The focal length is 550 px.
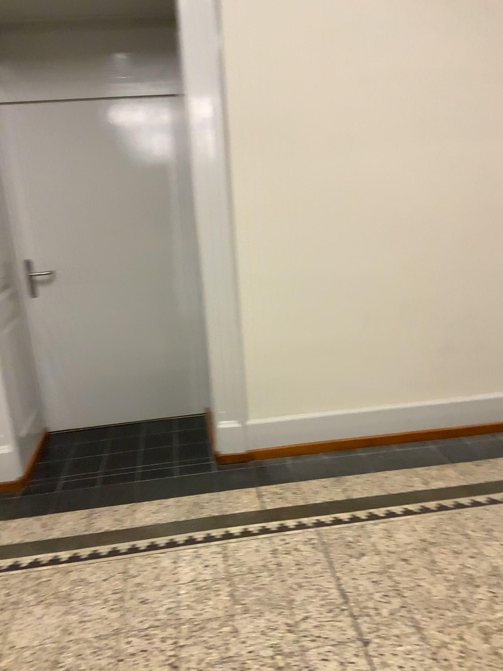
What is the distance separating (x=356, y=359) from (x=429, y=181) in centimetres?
100

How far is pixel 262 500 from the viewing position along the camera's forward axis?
2652mm

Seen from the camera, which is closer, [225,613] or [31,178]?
[225,613]

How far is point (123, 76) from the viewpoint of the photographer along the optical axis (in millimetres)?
3080

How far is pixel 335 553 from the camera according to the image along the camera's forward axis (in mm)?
2262

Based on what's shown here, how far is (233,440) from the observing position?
303 cm

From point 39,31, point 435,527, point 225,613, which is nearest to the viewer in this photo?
point 225,613

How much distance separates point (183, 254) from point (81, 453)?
1.31m

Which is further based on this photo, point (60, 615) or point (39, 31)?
point (39, 31)

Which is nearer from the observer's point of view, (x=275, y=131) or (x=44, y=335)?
(x=275, y=131)

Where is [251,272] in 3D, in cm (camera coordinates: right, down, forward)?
(1, -28, 284)

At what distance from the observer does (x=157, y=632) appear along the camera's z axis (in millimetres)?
1928

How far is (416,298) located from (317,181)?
2.76 ft

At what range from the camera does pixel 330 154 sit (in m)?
2.73

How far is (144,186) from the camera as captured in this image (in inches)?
129

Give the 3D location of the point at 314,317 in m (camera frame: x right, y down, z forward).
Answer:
(0.34, -0.06, 2.95)

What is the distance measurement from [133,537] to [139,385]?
129cm

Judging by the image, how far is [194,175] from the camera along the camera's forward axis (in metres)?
2.62

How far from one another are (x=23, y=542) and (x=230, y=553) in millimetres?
932

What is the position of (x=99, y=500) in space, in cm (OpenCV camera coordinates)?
(-74, 85, 273)

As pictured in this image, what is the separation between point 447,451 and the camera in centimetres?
301

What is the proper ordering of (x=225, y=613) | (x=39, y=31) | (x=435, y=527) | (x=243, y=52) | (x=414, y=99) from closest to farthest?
(x=225, y=613)
(x=435, y=527)
(x=243, y=52)
(x=414, y=99)
(x=39, y=31)

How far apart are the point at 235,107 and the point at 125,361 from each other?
1715 mm
